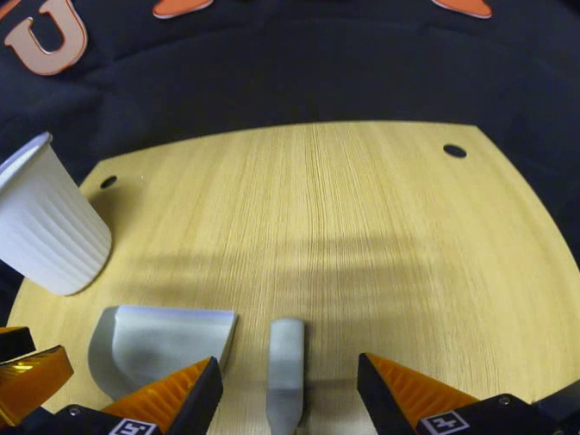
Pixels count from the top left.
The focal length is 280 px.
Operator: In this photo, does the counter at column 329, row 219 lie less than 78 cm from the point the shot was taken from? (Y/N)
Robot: Y
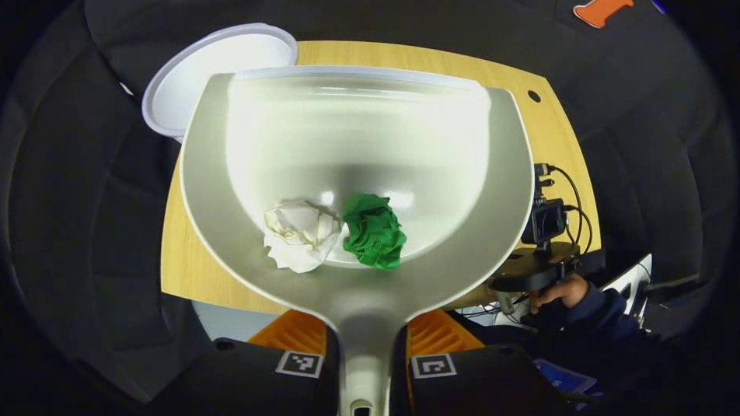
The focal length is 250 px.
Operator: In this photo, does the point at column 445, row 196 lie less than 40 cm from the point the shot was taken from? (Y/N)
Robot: Y
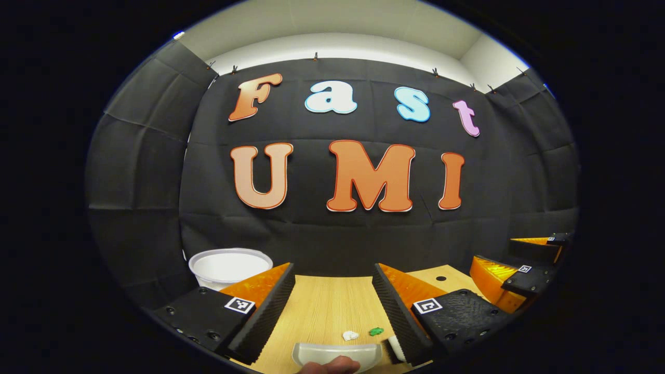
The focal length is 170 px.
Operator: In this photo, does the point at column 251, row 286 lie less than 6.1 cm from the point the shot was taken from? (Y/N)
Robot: N
